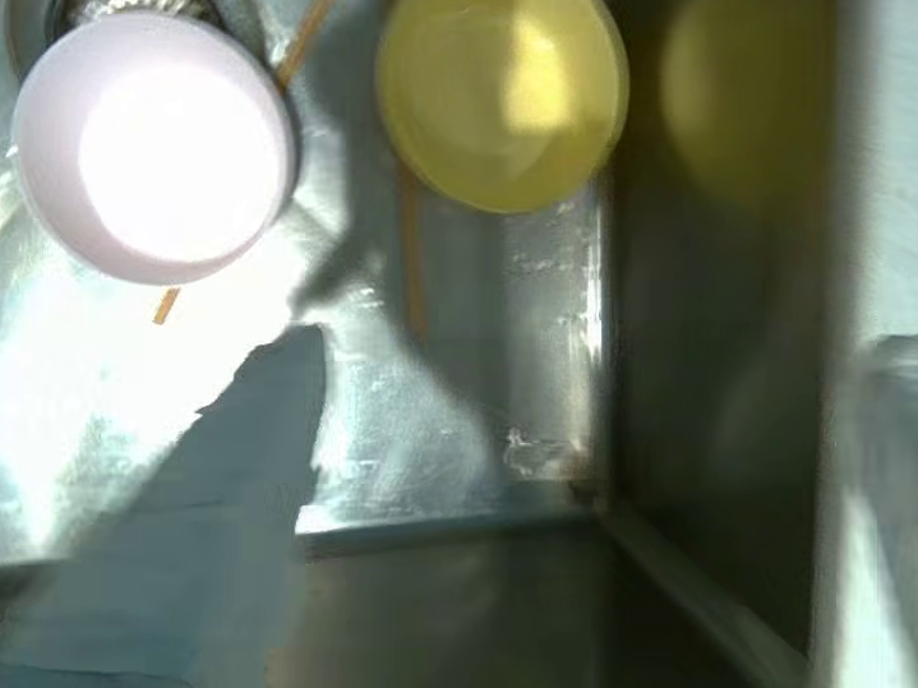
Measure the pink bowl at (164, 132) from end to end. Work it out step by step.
Physical size ≈ 12.4 cm
Edge pixels: (56, 240), (247, 50)
Size in the image = √((247 - 56)² + (240 - 50)²) = 269 px
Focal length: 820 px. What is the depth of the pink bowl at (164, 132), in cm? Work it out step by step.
Depth = focal length · physical size / size in the image = 820 · 12.4 / 269 = 37.8 cm
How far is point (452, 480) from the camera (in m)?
0.473
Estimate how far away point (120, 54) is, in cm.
36.6
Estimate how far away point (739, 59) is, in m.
0.329
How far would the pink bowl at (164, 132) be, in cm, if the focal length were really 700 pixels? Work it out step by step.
Depth = focal length · physical size / size in the image = 700 · 12.4 / 269 = 32.3 cm
